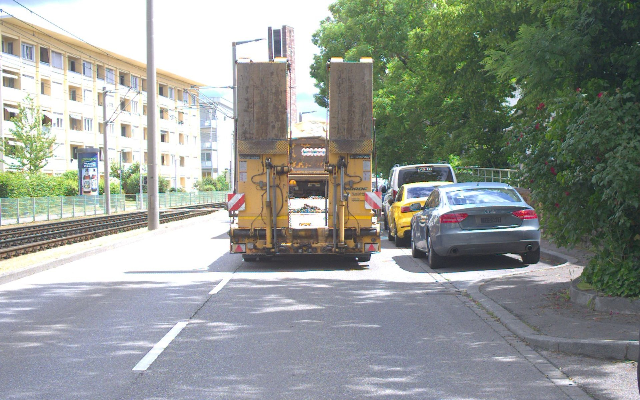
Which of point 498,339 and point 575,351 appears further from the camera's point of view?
point 498,339

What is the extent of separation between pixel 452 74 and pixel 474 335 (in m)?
27.1

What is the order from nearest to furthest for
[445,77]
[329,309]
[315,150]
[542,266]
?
[329,309]
[542,266]
[315,150]
[445,77]

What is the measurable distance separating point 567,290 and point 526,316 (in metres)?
2.11

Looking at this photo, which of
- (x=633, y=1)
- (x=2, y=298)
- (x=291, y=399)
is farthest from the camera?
(x=2, y=298)

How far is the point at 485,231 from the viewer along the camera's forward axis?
18.0 metres

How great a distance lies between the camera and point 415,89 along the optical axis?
40.1m

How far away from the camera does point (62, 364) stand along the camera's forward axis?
9437mm

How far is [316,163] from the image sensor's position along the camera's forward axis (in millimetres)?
29729

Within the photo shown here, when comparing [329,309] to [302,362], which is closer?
[302,362]

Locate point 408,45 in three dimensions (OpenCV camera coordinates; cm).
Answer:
(322, -528, 4037)

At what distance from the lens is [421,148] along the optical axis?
140 ft

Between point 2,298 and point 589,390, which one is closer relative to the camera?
point 589,390

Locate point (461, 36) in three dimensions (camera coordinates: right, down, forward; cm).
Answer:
(438, -484, 3497)

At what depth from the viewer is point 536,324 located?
1147cm

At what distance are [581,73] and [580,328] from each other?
10.4 ft

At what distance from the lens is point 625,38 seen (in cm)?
1173

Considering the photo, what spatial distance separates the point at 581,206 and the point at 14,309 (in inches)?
263

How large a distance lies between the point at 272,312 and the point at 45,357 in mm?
3803

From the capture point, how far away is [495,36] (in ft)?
120

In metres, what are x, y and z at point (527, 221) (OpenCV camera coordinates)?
(3.33, 0.40, 18.16)

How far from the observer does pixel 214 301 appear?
14380 millimetres

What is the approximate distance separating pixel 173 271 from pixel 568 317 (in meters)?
8.80
